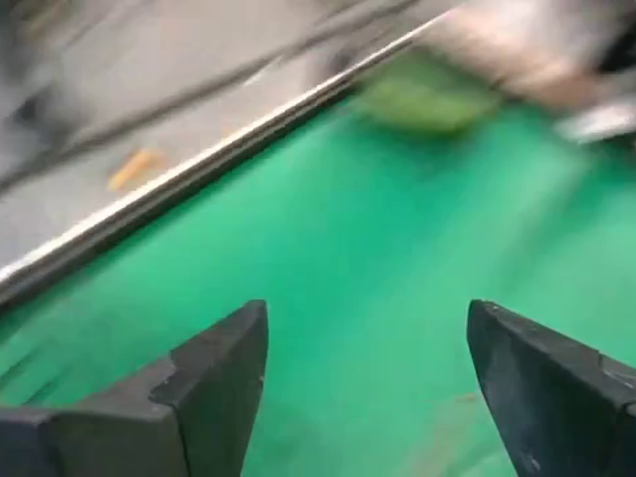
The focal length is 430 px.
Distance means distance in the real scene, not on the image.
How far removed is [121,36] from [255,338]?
2460 millimetres

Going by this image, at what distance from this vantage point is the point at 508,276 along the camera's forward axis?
42.3 centimetres

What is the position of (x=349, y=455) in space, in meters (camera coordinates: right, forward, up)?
(0.022, 0.304, -0.155)

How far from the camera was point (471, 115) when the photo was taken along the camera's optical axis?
565 mm

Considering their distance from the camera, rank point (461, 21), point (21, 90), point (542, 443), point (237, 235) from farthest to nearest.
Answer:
point (21, 90) > point (461, 21) > point (237, 235) > point (542, 443)

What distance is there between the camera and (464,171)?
511 millimetres

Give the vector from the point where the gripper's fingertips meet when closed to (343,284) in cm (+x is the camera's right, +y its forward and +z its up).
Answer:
(1.0, 28.3, -2.2)

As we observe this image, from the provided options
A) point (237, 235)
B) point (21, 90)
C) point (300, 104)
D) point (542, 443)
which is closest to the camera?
point (542, 443)

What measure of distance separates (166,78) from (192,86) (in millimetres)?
134

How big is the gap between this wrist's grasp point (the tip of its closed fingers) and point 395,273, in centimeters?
30.4

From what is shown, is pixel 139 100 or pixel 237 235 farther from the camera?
pixel 139 100

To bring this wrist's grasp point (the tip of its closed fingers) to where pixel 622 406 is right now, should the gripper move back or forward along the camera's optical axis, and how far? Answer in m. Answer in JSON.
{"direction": "back", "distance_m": 0.053}

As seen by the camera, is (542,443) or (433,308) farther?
(433,308)

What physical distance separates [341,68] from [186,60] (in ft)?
5.75

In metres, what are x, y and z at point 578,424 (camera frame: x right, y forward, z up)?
(0.040, 0.064, -0.029)

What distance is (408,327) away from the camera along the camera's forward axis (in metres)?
0.37

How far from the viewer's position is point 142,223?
0.40m

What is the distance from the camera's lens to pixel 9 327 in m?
0.34

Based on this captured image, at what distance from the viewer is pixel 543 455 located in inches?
2.89

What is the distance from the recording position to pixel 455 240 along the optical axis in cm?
44.2

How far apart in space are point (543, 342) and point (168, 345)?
0.31 meters

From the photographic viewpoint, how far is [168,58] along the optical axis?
6.794 ft

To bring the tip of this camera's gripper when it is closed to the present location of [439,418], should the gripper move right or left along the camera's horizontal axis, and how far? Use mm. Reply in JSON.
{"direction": "right", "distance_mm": 81}

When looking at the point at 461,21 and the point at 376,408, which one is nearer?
the point at 376,408

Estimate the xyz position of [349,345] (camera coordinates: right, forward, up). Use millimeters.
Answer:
(26, 355, -89)

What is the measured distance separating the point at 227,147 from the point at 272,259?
142 mm

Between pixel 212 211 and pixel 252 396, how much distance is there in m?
0.35
